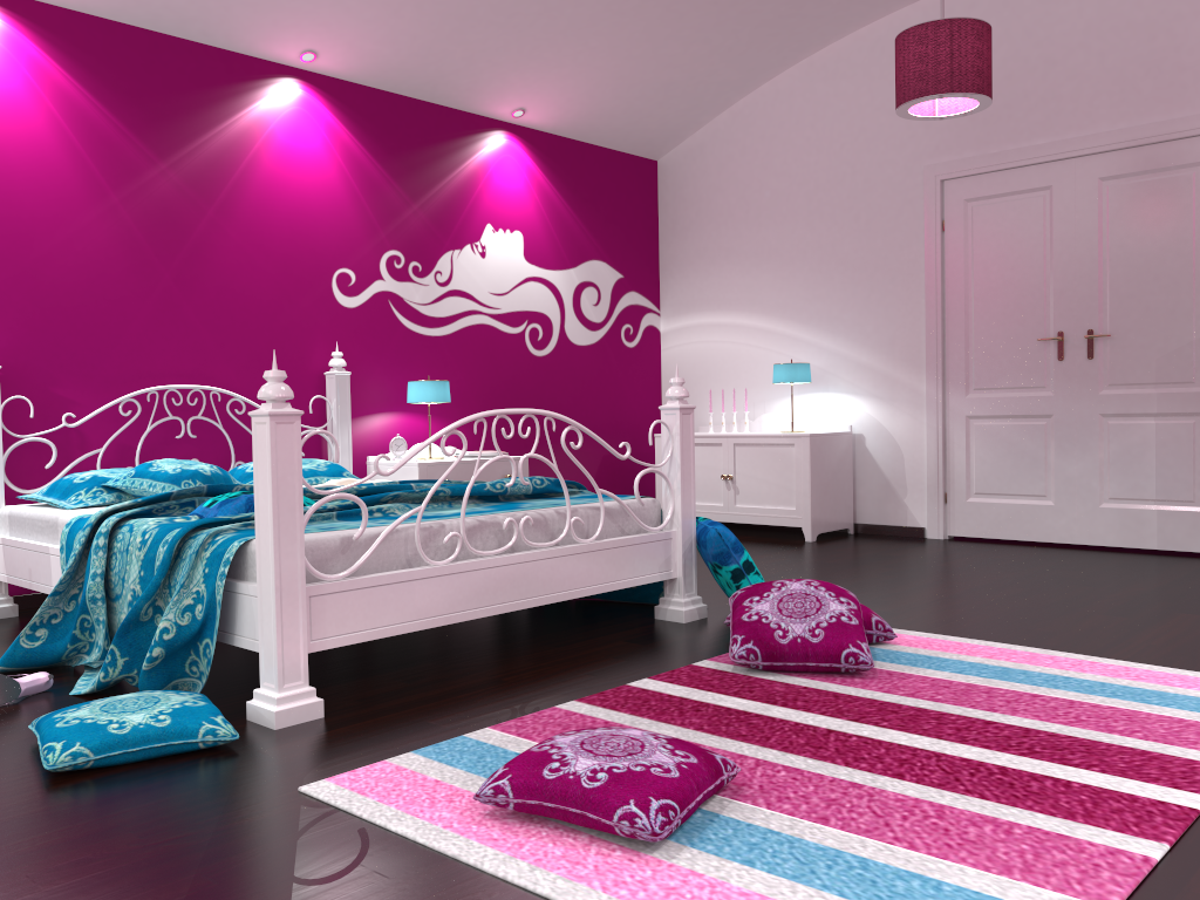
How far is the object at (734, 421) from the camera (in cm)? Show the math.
Endpoints: (733, 388), (733, 433)
Physical span ~ 28.3 cm
Span in the image = 433 - 388 = 45 px
Focal length ~ 1040 px
Distance from the camera = focal length * physical span / span in the image = 1040 * 28.3 / 45 = 654.0 cm
